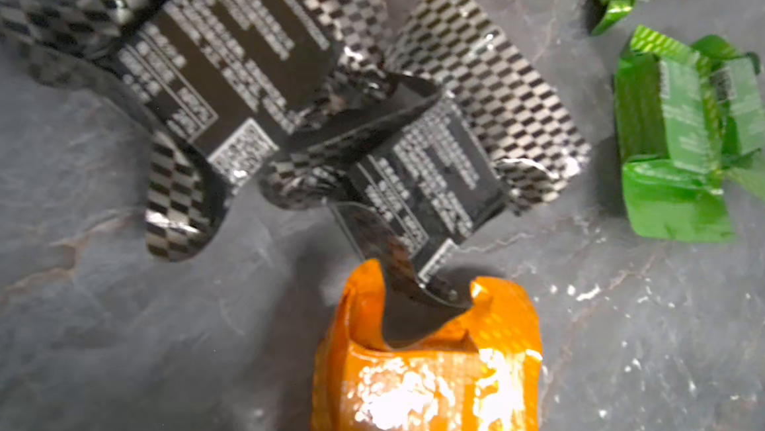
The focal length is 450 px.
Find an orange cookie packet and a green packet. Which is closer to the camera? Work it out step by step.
Orange cookie packet: pixel (428, 402), depth: about 10.7 cm
Green packet: pixel (692, 118), depth: about 17.9 cm
Comparison: 10.7 < 17.9
Answer: orange cookie packet
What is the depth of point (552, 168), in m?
0.132
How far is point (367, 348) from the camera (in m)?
0.098
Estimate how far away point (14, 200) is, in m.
0.086
